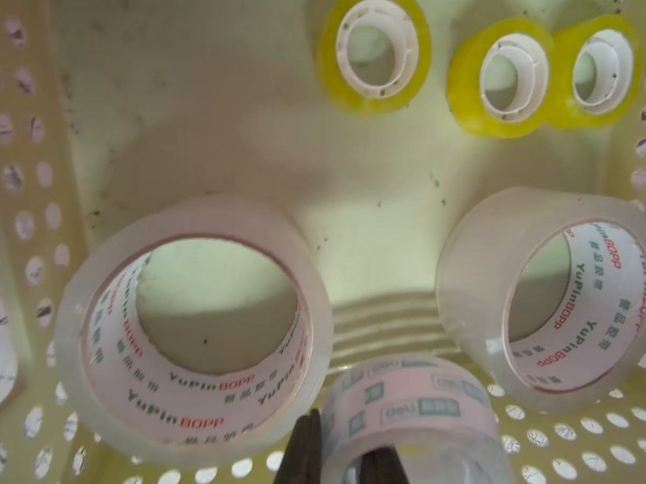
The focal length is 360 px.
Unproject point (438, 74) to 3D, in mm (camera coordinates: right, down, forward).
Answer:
(56, -76, 168)

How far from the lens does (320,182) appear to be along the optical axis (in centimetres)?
17.2

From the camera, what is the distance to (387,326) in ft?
0.640

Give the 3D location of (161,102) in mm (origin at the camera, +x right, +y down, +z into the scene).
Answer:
(-68, -55, 154)

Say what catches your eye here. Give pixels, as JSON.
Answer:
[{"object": "transparent tape roll", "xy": [413, 420]}]

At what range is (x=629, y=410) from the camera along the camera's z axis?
17.3cm

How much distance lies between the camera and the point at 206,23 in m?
0.149

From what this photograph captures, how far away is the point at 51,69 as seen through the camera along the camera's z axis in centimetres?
14.5

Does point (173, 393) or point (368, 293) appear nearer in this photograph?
point (173, 393)

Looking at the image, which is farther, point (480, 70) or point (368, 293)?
point (368, 293)

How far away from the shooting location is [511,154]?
7.23 inches

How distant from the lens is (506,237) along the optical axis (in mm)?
151

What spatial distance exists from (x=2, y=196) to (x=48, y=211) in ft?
0.062

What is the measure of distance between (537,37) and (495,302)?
4.55 inches

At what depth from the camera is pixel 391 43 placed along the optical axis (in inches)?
6.34

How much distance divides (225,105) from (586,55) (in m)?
0.177

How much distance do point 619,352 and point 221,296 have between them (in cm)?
19.7
